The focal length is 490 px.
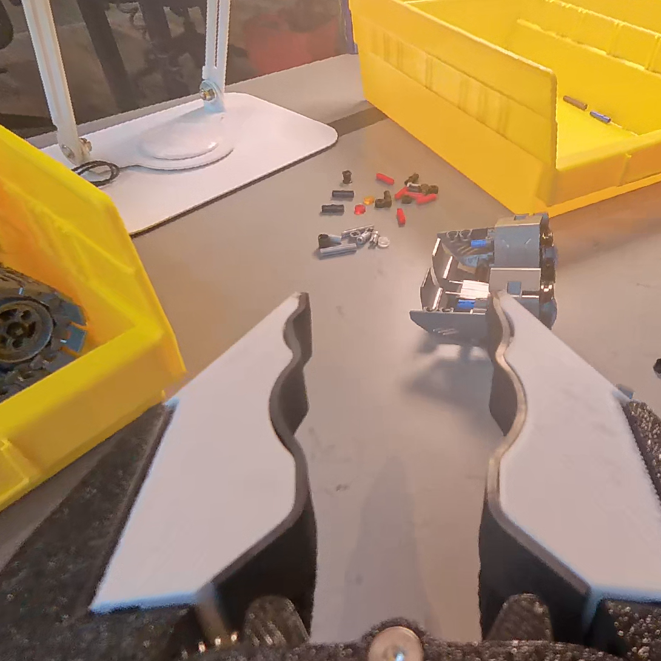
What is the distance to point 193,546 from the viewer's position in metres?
0.070

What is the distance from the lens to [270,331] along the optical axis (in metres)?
0.119

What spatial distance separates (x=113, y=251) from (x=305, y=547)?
0.514 ft

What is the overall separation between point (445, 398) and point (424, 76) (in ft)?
0.910

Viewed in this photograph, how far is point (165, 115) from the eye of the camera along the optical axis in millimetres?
487

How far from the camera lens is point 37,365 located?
262 mm

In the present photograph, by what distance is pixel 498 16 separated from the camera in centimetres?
50.6

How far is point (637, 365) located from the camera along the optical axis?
9.21 inches

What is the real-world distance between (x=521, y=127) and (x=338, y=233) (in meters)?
0.136

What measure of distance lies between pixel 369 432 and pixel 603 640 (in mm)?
168

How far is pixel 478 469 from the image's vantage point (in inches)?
8.03

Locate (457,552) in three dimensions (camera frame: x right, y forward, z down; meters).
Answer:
(0.050, 0.180, 0.086)

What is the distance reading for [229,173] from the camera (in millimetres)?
403

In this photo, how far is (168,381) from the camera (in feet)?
0.721

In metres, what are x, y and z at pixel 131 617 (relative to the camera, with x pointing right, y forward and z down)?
(-0.024, 0.063, 0.035)

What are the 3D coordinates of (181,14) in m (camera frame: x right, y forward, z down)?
(-0.641, 2.390, -1.413)
